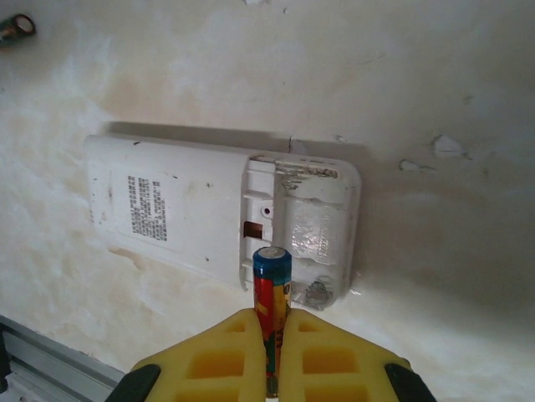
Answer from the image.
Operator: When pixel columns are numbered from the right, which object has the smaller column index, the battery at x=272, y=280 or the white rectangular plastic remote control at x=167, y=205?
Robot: the battery
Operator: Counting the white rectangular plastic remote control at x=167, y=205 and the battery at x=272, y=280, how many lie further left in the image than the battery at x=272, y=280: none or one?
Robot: one
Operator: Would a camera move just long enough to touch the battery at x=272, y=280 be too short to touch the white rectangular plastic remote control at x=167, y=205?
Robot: yes
